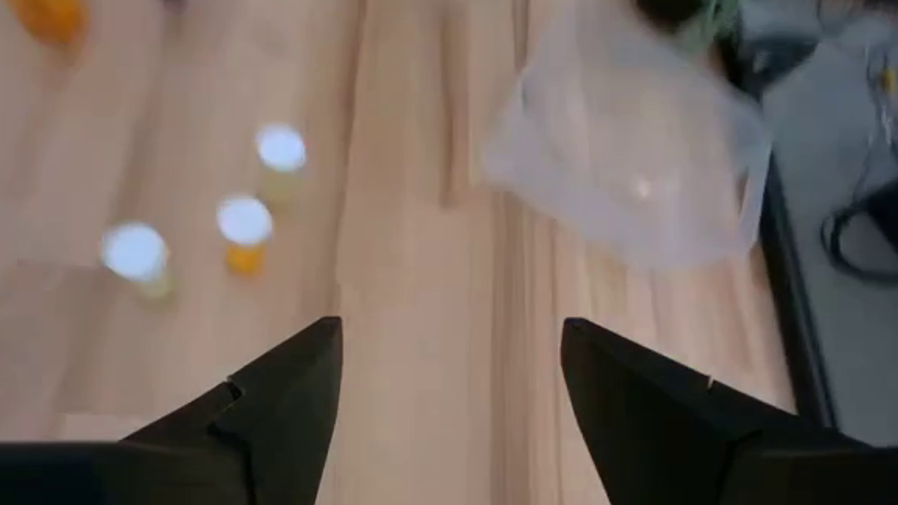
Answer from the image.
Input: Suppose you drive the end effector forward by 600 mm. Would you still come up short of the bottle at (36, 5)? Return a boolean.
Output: False
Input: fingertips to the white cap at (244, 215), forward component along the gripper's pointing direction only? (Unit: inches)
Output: About 6.3 in.
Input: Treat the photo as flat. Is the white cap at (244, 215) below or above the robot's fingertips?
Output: Above.
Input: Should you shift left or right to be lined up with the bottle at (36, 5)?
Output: Left.
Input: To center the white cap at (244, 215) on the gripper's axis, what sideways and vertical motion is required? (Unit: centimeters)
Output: Left by 9.8 cm; down by 2.1 cm.
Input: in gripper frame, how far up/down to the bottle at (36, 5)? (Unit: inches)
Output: Up by 3.4 in.
